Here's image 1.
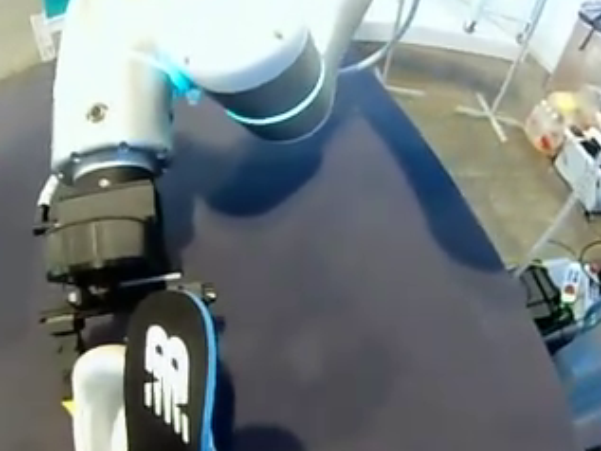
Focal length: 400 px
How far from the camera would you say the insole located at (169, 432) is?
179 millimetres

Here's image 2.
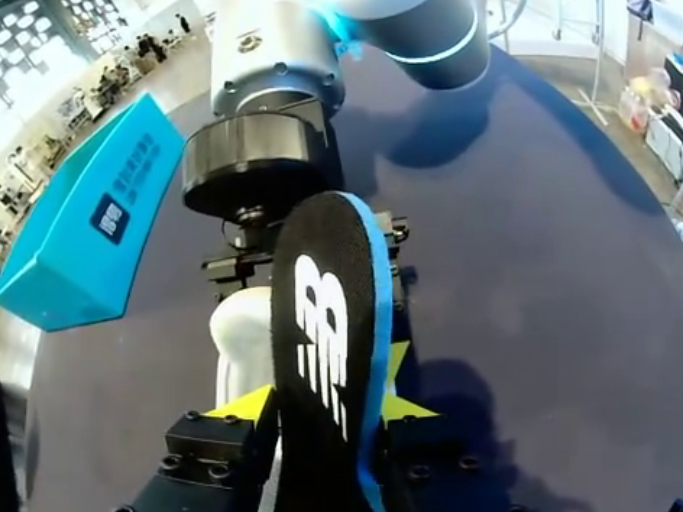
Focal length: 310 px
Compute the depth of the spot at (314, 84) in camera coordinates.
175 millimetres

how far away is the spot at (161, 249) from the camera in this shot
352 millimetres

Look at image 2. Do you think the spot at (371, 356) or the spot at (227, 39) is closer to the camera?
The spot at (371, 356)

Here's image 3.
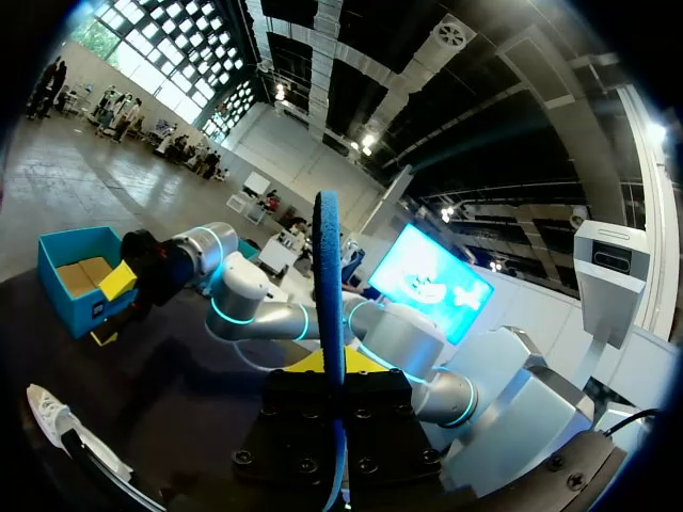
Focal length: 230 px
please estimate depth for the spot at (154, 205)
2953 millimetres

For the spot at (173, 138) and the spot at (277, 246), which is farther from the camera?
The spot at (173, 138)

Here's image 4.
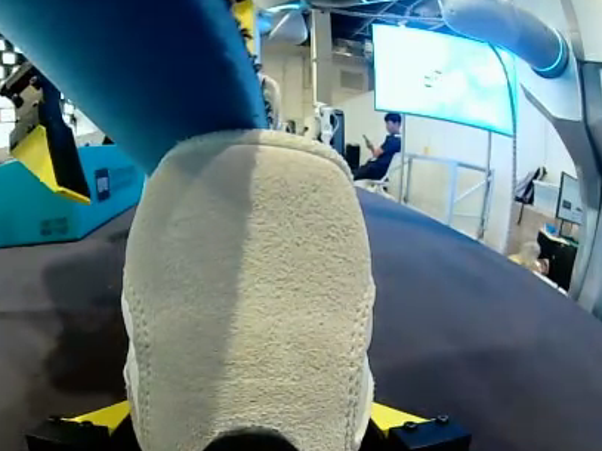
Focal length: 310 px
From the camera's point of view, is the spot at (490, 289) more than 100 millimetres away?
Yes

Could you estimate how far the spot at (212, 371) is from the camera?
54 millimetres

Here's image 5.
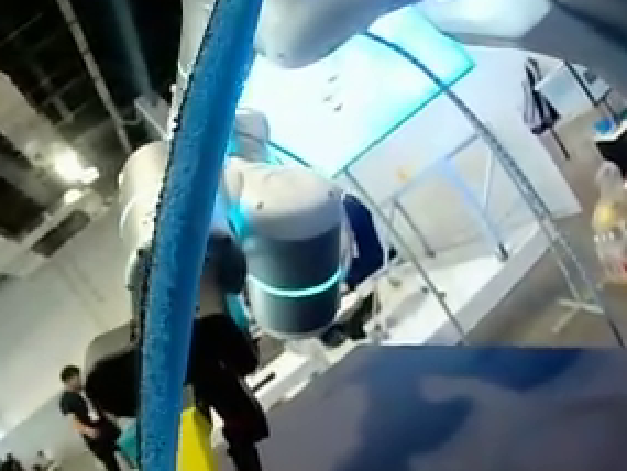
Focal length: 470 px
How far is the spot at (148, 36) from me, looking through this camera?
6296 millimetres

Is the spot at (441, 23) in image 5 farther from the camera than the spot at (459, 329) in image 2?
Yes

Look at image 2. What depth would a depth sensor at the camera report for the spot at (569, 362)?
162 millimetres

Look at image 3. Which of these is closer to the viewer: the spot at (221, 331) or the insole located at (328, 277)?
The insole located at (328, 277)

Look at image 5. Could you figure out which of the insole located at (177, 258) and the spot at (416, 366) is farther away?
The spot at (416, 366)

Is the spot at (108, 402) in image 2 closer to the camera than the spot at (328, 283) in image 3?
No

